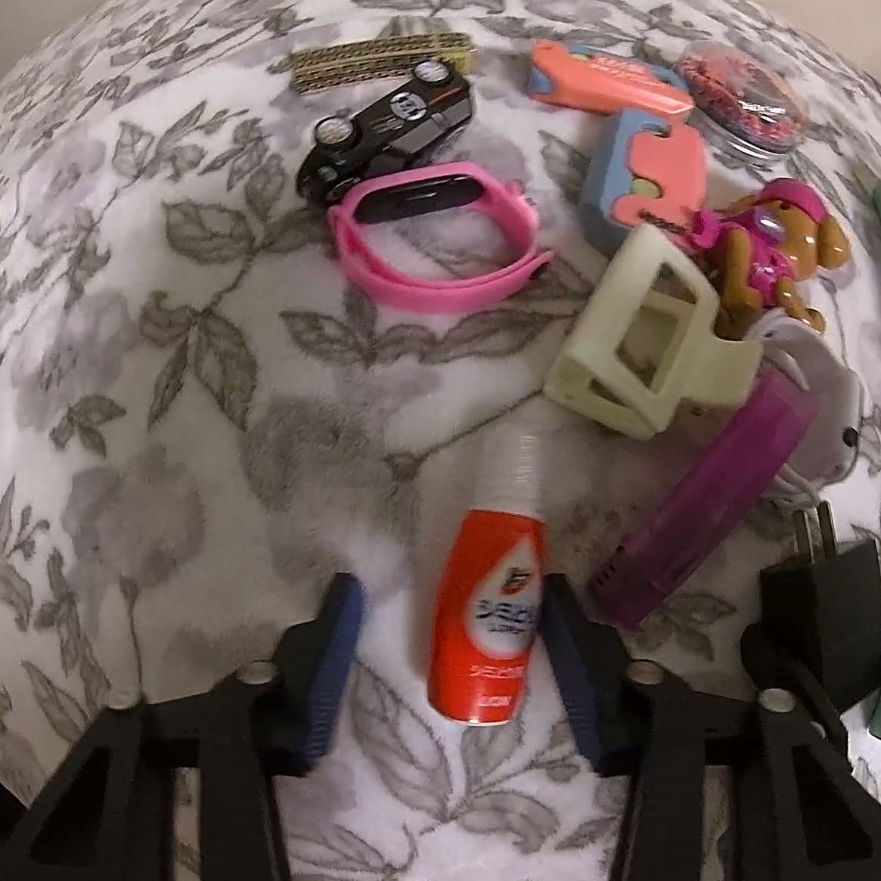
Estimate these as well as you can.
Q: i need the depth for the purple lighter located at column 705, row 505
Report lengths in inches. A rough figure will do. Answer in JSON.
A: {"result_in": 4}
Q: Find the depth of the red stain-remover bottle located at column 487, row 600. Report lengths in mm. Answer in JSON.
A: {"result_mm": 106}
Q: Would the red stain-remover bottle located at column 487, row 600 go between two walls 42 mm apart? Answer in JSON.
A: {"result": true}
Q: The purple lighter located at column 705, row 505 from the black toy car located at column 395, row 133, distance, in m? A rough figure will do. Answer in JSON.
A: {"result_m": 0.14}
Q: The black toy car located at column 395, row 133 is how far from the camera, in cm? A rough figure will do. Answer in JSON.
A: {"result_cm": 12}
